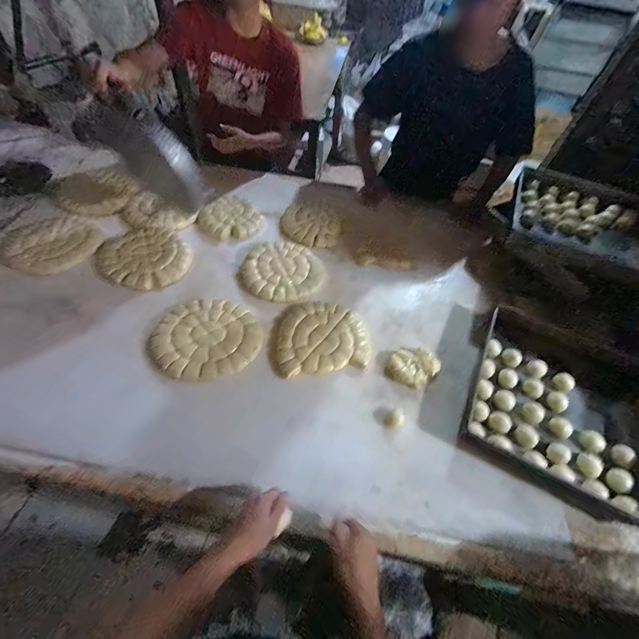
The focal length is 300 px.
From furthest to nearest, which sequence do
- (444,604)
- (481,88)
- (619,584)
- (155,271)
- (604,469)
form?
(444,604), (481,88), (155,271), (604,469), (619,584)

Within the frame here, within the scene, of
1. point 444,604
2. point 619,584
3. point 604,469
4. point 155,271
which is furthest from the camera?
point 444,604

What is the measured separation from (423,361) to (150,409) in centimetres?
68.1

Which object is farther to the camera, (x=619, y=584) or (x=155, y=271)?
(x=155, y=271)

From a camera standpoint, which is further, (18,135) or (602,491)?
(18,135)

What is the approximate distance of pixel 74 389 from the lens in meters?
0.710

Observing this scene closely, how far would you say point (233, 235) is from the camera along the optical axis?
1.019 m

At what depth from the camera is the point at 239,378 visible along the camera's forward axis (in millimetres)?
762

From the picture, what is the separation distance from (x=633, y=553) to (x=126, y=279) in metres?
1.355

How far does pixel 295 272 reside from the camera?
3.070 feet

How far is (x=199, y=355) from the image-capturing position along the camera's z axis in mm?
761

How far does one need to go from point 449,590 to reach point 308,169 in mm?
2338

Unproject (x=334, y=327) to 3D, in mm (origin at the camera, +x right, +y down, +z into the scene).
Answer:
(41, 22, 834)

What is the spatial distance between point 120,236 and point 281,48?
0.827m

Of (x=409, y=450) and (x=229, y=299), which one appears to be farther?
(x=229, y=299)

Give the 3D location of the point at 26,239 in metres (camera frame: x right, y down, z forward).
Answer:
(-0.858, -0.234, 0.892)

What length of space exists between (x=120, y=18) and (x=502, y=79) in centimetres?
212.2

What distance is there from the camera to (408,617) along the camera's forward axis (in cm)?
112.3

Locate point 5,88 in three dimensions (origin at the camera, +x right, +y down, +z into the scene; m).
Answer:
(-1.262, -0.928, 1.223)

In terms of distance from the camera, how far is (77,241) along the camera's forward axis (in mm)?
935

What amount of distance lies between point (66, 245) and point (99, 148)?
49.6cm

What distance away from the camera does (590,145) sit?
139.4 centimetres

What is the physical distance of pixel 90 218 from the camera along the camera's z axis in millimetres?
991
